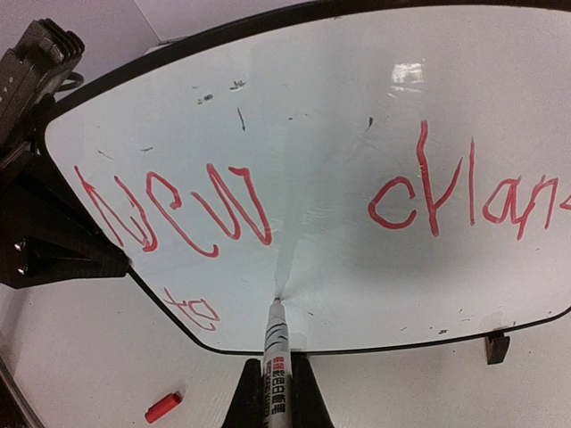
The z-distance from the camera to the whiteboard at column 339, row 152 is 10.1 cm.
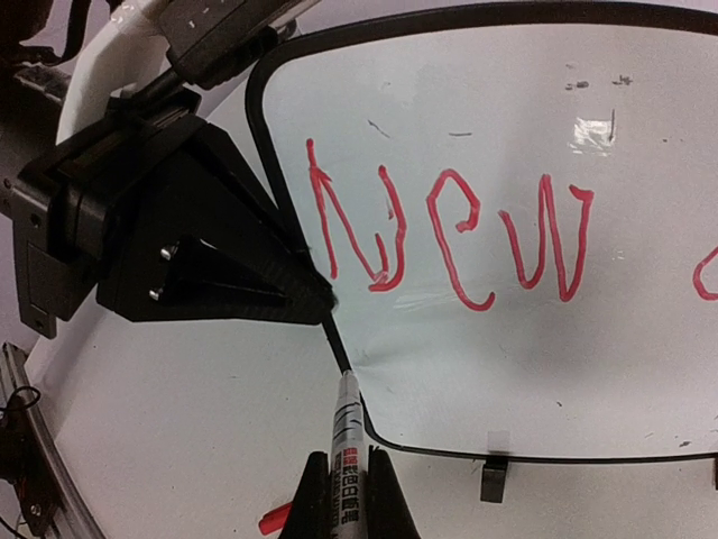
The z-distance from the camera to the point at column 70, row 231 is 8.2 cm.
